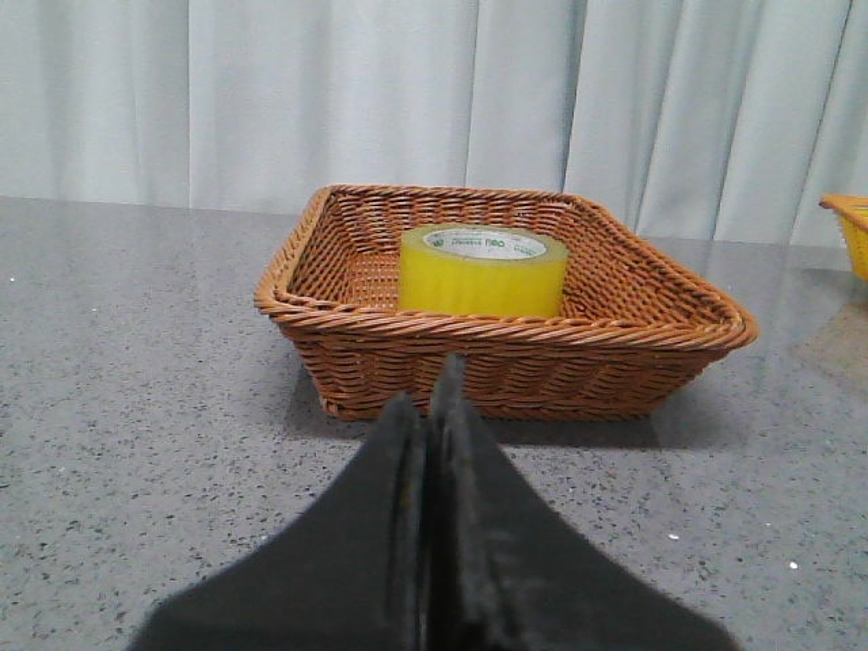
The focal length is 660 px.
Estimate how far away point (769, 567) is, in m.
0.25
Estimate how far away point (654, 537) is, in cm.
26.6
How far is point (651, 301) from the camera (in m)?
0.41
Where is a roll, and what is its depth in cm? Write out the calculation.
Location: (482, 269)
Opposite edges: (398, 267), (564, 274)
Size in pixels = √((564 − 398)² + (274 − 267)²) = 166 px
Physical size ≈ 10.5 cm
Distance from the camera = focal length × physical size ÷ size in pixels = 660 × 10.5 ÷ 166 = 41.7 cm
